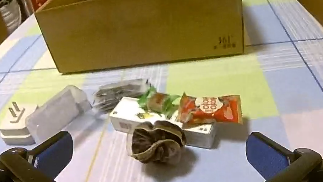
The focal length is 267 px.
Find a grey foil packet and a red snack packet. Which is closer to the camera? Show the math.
Grey foil packet: at (121, 92), depth ≈ 36.5 cm
Red snack packet: at (210, 108), depth ≈ 27.6 cm
Compare the depths: 27.6 < 36.5
Answer: red snack packet
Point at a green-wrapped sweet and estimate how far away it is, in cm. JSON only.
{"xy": [158, 101], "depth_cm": 30.7}
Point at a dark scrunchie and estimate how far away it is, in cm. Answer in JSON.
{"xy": [156, 142], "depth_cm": 25.0}
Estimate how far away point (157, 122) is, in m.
0.262
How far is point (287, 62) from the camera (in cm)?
38.5
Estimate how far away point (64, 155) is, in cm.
10.8
